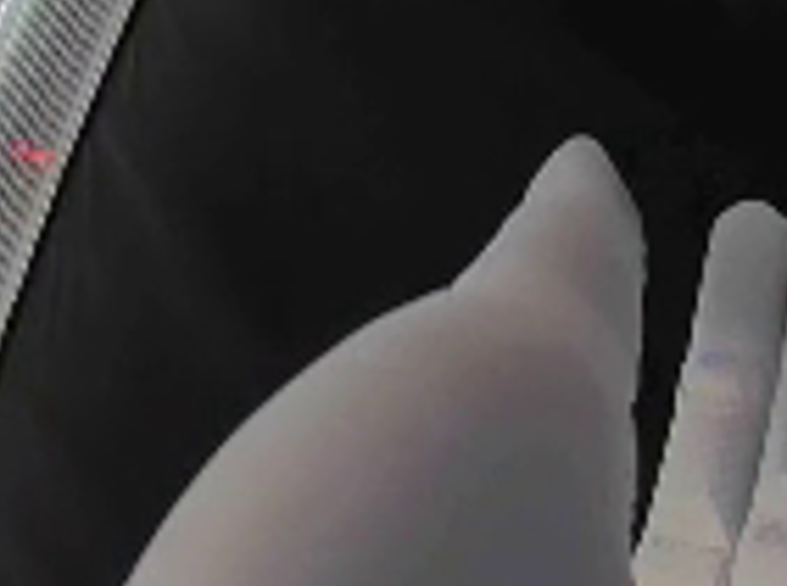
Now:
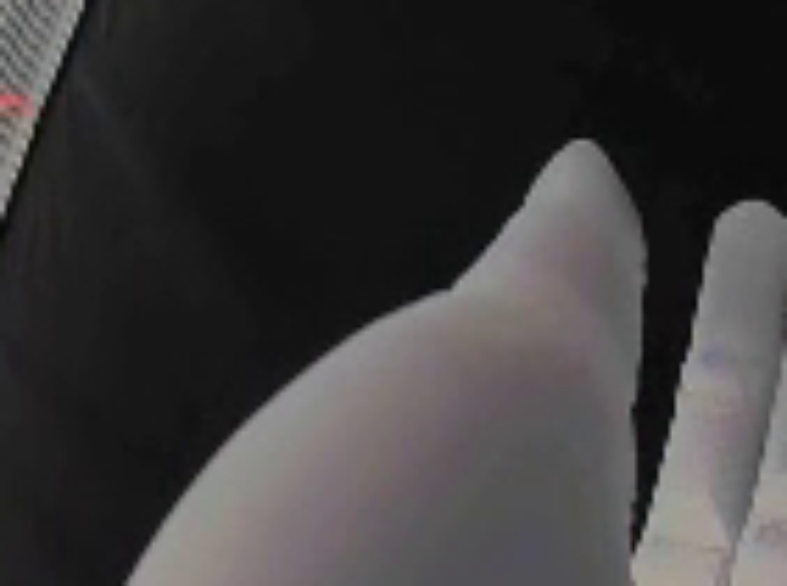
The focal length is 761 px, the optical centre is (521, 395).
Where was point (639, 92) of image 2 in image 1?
[661, 154]
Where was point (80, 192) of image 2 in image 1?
[104, 247]
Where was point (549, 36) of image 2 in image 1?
[567, 102]
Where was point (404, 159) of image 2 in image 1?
[424, 223]
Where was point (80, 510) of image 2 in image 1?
[101, 562]
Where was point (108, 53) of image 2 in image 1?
[132, 109]
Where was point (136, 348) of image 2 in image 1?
[158, 404]
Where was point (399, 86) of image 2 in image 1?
[418, 150]
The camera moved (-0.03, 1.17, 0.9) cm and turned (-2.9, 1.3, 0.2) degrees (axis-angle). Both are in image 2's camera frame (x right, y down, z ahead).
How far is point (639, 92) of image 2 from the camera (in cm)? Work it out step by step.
Same point in image 1: (661, 154)
Lens distortion: too large to triangulate
Estimated depth ≈ 71.9 cm
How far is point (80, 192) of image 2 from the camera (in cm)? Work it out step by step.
Same point in image 1: (104, 247)
Lens distortion: too large to triangulate
Estimated depth ≈ 105.8 cm
